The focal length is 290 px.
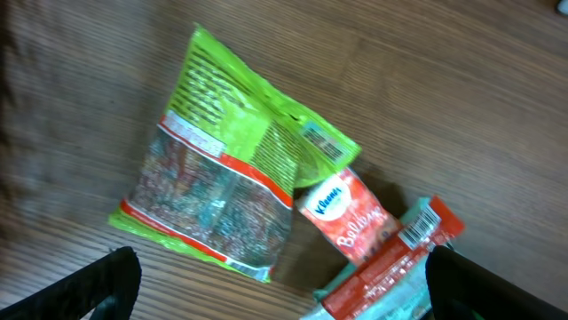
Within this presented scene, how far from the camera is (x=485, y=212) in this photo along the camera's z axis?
10.55 inches

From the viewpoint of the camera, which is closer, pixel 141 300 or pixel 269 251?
pixel 269 251

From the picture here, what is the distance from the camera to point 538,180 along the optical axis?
0.27 metres

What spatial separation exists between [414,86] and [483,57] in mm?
66

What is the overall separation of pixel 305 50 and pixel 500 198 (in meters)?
0.23

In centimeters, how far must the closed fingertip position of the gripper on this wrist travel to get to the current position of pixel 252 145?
11.3

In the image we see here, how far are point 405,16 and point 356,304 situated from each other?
0.24m

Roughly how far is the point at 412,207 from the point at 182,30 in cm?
24.5

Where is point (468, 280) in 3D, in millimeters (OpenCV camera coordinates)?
(48, 31, 75)

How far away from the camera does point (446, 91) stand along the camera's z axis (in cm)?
24.7

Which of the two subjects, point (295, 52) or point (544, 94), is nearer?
point (295, 52)

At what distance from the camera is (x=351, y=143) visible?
0.709ft

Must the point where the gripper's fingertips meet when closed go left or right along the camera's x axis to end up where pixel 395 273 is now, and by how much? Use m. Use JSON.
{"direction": "right", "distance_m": 0.086}

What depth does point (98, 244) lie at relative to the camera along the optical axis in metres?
0.24

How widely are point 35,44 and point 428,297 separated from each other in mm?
363

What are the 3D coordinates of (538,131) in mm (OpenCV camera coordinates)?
(232, -27, 260)

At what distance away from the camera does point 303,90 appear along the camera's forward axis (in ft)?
0.78

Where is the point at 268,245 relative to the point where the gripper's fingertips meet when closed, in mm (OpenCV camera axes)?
(-11, 31, 124)

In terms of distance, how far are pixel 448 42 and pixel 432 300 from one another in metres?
0.23

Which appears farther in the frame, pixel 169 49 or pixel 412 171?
pixel 412 171

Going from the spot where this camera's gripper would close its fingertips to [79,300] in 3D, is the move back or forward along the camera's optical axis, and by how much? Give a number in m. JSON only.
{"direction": "back", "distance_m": 0.027}

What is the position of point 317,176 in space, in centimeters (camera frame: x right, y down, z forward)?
(2.4, 1.1, 21.3)

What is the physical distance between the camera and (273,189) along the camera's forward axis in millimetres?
198

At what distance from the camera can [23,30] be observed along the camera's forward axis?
211mm

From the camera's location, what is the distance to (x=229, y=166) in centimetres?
20.2
